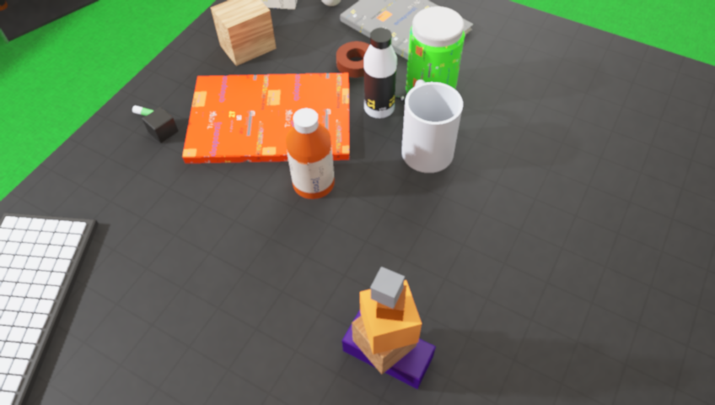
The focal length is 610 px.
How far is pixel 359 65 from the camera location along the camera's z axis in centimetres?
97.1

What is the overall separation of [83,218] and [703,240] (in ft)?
2.714

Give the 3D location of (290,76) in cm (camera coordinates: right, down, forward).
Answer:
(-10.7, -20.1, 96.5)

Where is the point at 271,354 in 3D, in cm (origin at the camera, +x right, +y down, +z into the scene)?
(-10.2, 18.1, 72.2)

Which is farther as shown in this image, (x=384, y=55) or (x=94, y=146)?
(x=94, y=146)

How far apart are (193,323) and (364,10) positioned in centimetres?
61.3

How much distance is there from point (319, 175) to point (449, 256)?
202mm

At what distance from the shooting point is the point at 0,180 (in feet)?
5.591

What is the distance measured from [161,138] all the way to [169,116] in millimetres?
36

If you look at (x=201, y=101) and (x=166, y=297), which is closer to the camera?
(x=166, y=297)

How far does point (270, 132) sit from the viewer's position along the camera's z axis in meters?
0.899

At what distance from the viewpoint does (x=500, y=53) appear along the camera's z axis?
1.009 meters

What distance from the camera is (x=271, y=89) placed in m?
0.949

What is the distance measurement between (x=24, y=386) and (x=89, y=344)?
0.261 feet

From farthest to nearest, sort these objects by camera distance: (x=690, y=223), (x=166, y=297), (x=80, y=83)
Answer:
(x=80, y=83)
(x=690, y=223)
(x=166, y=297)

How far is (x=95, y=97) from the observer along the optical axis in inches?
74.10

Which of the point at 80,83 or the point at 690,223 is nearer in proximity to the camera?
the point at 690,223

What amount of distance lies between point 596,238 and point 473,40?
411 millimetres

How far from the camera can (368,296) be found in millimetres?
614

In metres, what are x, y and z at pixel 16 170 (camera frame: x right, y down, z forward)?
(-0.969, -0.090, 1.724)

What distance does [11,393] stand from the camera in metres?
0.683

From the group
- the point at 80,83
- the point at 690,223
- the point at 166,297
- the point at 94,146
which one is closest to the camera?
the point at 166,297

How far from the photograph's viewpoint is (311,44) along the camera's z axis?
1029 mm
